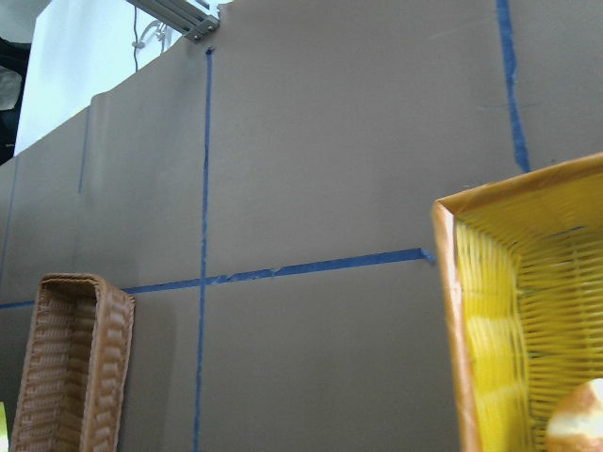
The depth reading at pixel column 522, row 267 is 32.3 cm.
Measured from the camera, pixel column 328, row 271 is 44.9 cm away.
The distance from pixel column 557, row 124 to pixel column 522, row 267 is 11.4 cm.
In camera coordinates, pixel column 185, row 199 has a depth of 63.3 cm.
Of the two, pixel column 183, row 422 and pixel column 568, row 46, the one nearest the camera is pixel column 568, row 46.
